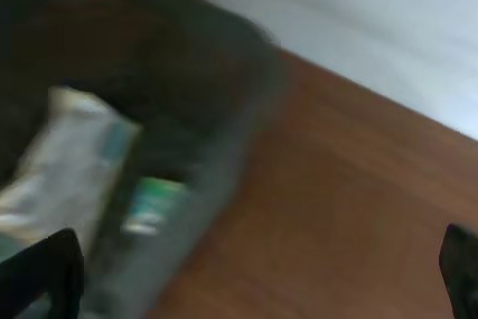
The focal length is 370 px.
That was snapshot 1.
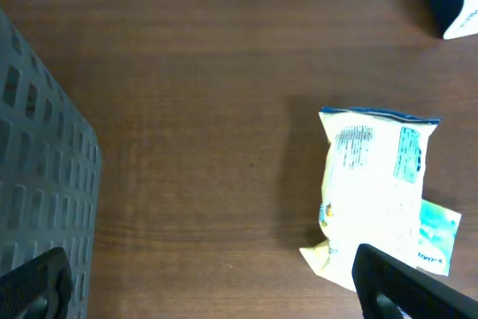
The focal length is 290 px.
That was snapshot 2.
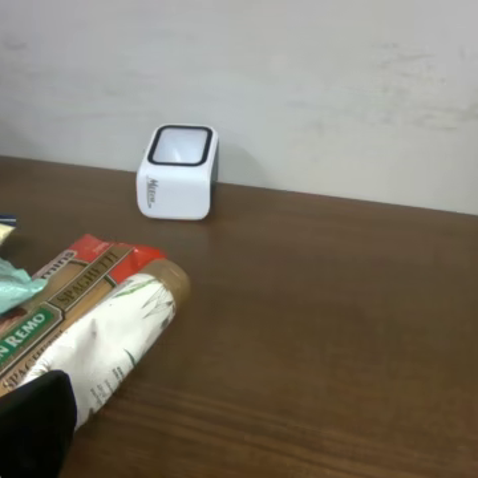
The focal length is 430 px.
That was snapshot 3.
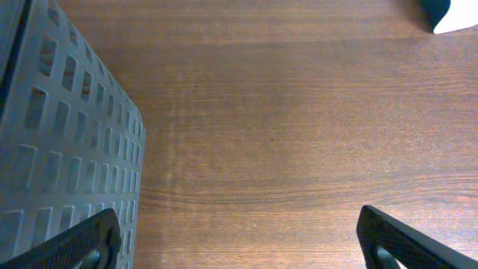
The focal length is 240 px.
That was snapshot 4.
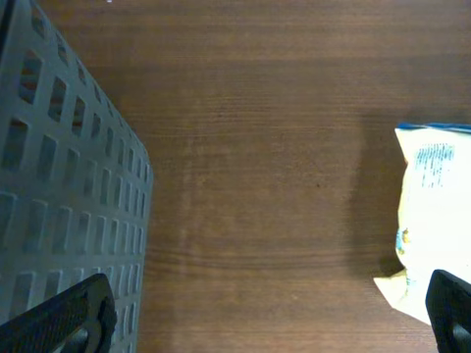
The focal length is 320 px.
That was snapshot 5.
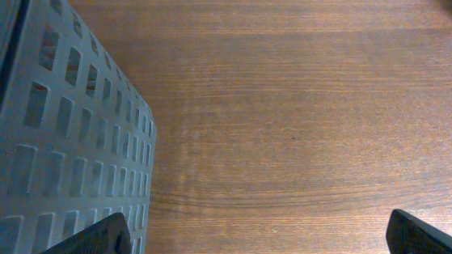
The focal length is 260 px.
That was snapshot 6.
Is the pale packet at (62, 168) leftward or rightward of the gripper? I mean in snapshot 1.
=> Left.
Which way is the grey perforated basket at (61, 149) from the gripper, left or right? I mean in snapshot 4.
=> Left.
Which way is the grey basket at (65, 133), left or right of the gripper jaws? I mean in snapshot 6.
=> Left.
